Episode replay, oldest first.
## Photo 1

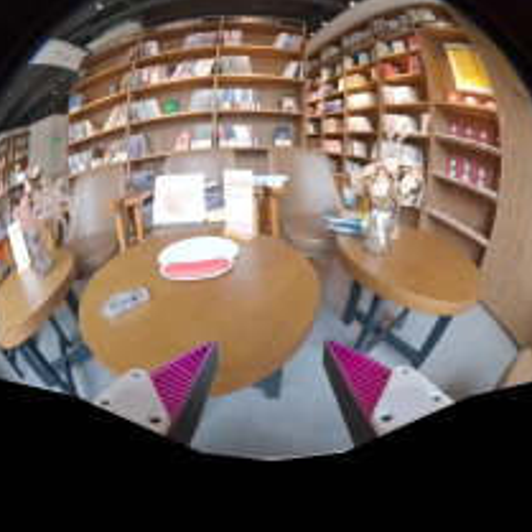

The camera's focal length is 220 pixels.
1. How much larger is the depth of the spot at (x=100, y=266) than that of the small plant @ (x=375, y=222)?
22 centimeters
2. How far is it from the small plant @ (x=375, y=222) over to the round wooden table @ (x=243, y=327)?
50 centimeters
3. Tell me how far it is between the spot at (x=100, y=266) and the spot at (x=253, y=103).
189 centimeters
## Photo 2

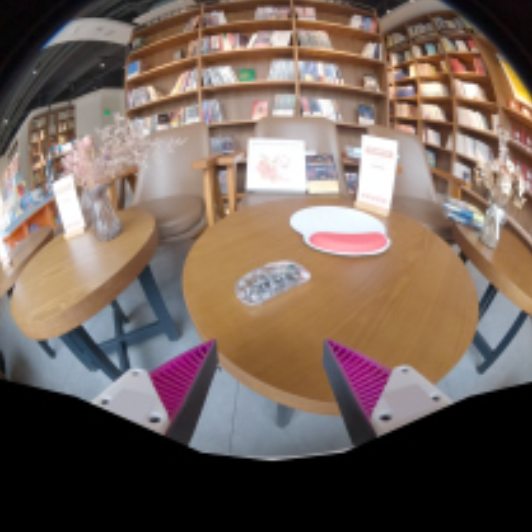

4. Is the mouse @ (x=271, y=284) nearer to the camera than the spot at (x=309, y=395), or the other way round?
the spot at (x=309, y=395)
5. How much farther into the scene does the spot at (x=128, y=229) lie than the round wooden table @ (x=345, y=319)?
26 centimeters
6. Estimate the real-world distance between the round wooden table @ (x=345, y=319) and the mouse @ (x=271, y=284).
12 centimeters
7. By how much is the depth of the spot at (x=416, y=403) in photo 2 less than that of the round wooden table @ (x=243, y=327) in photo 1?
32 centimeters
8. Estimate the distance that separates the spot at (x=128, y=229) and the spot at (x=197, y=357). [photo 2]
56 centimeters
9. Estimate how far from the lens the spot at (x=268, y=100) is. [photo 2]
177 centimeters
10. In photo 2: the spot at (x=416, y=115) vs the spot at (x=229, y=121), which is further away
the spot at (x=416, y=115)
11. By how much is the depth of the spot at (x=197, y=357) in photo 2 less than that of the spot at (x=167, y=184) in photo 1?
99 centimeters
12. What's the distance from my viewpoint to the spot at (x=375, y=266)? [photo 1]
57 centimeters
